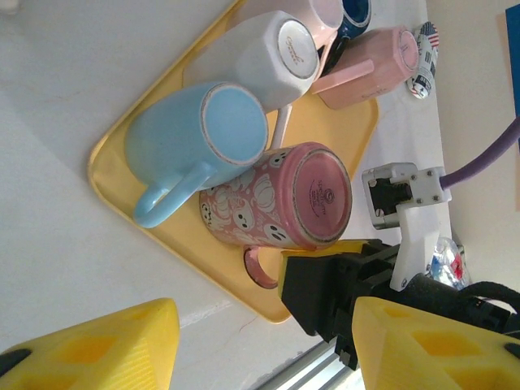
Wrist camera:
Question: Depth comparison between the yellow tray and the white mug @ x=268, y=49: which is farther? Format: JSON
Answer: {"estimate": "yellow tray"}

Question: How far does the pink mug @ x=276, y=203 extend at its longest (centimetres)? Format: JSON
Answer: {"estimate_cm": 13.4}

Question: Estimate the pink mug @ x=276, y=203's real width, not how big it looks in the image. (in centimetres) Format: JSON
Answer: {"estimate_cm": 7.3}

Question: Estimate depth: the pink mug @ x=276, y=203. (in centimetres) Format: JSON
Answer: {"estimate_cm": 21.6}

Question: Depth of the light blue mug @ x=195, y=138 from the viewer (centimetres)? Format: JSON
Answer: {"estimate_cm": 20.3}

